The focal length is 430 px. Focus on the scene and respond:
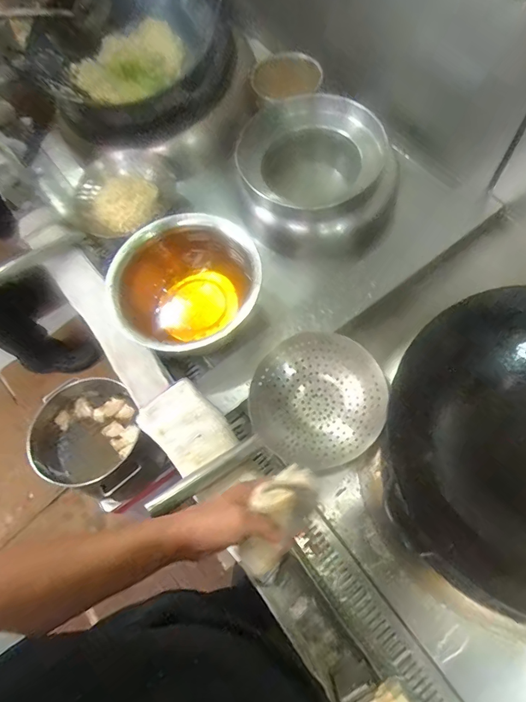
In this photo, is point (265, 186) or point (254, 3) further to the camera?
point (254, 3)

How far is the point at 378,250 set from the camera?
3.324 feet

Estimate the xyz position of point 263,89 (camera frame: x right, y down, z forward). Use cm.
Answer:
(0.1, -69.7, 115.8)

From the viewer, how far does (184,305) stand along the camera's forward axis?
0.947 m

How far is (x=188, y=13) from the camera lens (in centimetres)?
110.8

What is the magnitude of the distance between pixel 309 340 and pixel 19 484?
1468mm

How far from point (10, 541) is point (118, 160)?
147.0cm

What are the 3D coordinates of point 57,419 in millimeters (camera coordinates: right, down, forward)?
(-528, 175, 1128)

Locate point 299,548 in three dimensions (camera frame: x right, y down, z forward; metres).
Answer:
(0.064, 0.347, 0.764)

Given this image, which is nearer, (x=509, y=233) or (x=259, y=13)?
(x=509, y=233)

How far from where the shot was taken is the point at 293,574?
2.237 ft

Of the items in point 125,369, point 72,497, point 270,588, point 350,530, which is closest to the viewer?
point 270,588

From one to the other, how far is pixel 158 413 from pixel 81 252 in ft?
1.660

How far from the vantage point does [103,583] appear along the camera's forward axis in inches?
19.32

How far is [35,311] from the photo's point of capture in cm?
181.6

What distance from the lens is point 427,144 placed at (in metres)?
1.123

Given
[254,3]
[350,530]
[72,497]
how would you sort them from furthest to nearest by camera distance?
[72,497]
[254,3]
[350,530]

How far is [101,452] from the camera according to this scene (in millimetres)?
1086

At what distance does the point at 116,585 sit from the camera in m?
0.501

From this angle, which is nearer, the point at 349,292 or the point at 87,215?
the point at 349,292

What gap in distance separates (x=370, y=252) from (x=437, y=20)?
0.523 m

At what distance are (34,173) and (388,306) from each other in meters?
1.136

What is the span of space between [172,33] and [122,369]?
92.6cm
